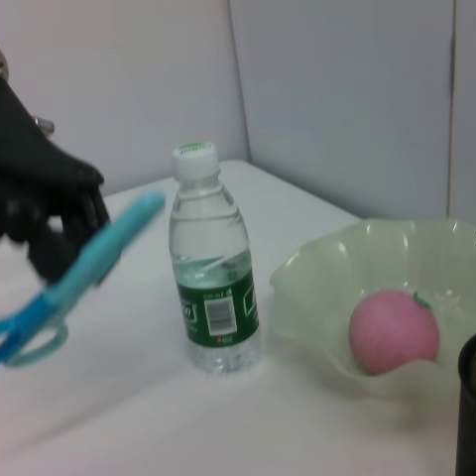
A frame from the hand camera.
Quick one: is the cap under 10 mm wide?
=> No.
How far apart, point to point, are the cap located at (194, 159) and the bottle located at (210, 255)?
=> 71 mm.
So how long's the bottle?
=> 181 mm.
